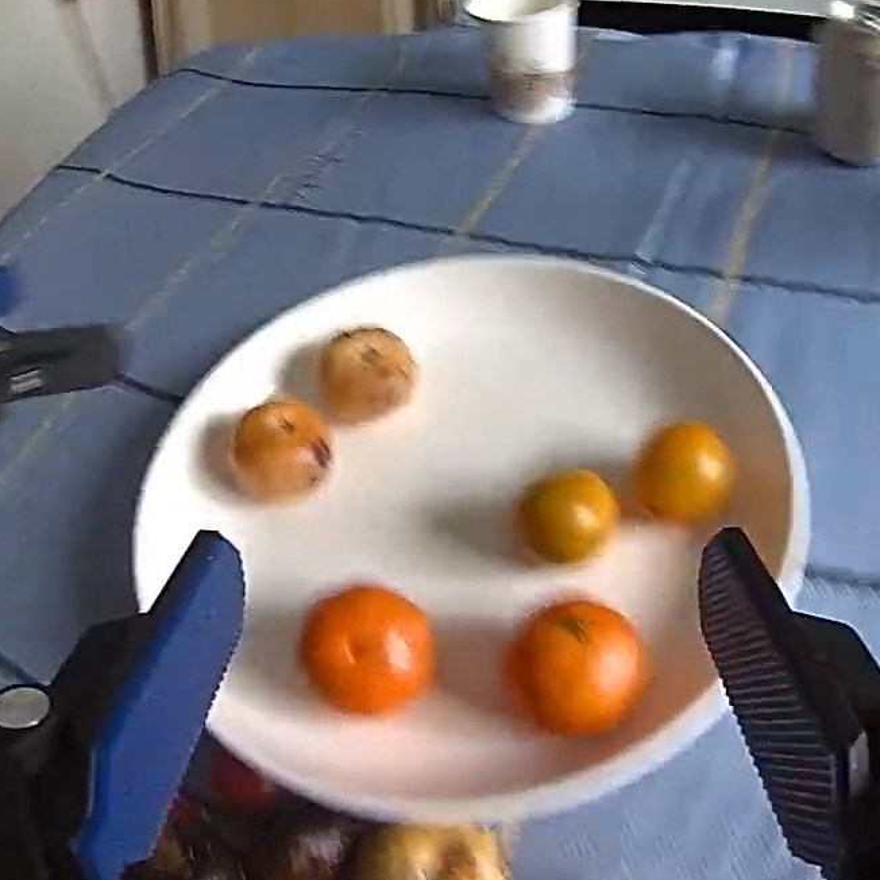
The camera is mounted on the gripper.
In this image, is the small peach-coloured fruit @ (278, 448) narrower than 0.02 m? Yes or no?
Answer:
no
If you measured from the camera, would the metal can @ (871, 58) or the small peach-coloured fruit @ (278, 448) be closer?
Answer:
the small peach-coloured fruit
